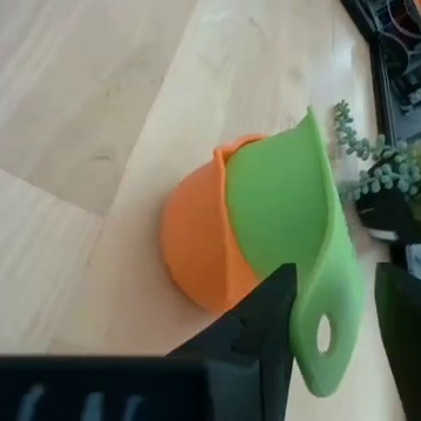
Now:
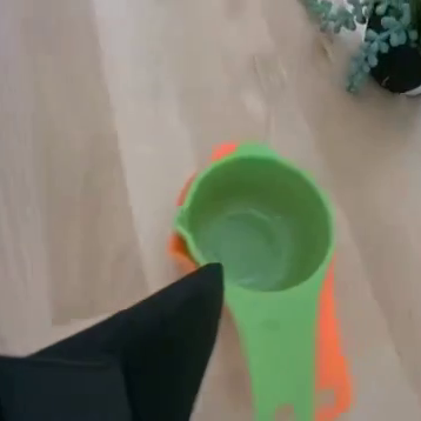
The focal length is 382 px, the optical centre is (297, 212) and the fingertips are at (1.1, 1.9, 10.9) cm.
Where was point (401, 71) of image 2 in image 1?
[384, 211]
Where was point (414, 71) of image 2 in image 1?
[394, 217]
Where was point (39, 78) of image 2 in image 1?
out of view
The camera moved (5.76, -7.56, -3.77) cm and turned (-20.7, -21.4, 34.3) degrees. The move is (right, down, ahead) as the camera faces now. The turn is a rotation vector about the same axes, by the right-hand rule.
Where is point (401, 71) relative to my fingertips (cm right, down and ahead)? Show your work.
Match in image 1: (384, 211)
Lens distortion: small
Without the rotation = (384, 211) rotated by (20.7, 21.4, -34.3) degrees = (498, -56)
Shift in y = -56 - 71 = -127 px
Pixels from centre = -56 - 212 = -268 px
Depth = (focal length · move down - pixels from centre · move ahead) / shift = (382 · (-7.56) - (-268) · (-3.77)) / (-127) = (-2887.92 - 1010.36) / (-127) = -3898.28 / (-127) = 30.7 cm
Right of the camera ≈ 8.4 cm
Down from the camera ≈ -11.5 cm
Offset = (right, down, depth) - fingertips = (8.4, -11.5, 30.7) - (1.1, 1.9, 10.9) = (7.3, -13.4, 19.8) cm
Between the fingers? no
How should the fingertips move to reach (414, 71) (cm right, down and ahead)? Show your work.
Match in image 1: (394, 217)
Lens distortion: small
Without the rotation = (394, 217) rotated by (20.7, 21.4, -34.3) degrees = (515, -59)
Shift in y = -59 - 71 = -130 px
Pixels from centre = -59 - 212 = -271 px
Depth = (focal length · move down - pixels from centre · move ahead) / shift = (382 · (-7.56) - (-271) · (-3.77)) / (-130) = (-2887.92 - 1021.67) / (-130) = -3909.59 / (-130) = 30.1 cm
Right of the camera ≈ 9.3 cm
Down from the camera ≈ -11.3 cm
Offset = (right, down, depth) - fingertips = (9.3, -11.3, 30.1) - (1.1, 1.9, 10.9) = (8.2, -13.2, 19.2) cm
Between the fingers? no
